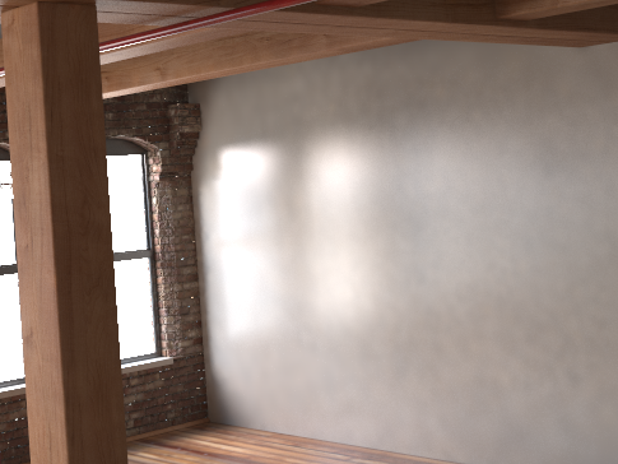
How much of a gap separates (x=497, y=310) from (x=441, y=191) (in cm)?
102

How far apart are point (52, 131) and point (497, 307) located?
4.99 meters

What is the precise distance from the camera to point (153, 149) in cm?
1087

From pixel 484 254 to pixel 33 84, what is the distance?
4978 millimetres

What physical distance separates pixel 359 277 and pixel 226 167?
6.27 ft

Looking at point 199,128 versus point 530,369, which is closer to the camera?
point 530,369

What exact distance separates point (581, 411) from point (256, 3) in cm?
469

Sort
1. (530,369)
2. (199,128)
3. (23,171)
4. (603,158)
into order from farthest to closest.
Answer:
(199,128) → (530,369) → (603,158) → (23,171)

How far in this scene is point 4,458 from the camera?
961cm

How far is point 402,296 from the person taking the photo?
9353 mm

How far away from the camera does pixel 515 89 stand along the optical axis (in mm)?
8416

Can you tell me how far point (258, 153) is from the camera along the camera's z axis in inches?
410

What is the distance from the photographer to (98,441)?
459cm

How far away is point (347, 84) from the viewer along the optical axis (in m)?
9.58

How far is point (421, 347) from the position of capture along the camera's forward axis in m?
9.26

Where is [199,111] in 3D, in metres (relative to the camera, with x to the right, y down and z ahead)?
(-1.07, -1.18, 10.93)

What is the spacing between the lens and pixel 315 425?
33.4 feet

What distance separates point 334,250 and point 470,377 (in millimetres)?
1674

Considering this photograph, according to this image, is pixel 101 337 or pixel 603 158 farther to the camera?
pixel 603 158

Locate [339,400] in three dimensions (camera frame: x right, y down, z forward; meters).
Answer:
(0.26, 1.46, 9.95)

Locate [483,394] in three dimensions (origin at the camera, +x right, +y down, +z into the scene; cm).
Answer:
(133, 124, 887)

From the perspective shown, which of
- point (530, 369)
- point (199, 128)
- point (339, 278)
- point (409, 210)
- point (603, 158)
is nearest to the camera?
point (603, 158)
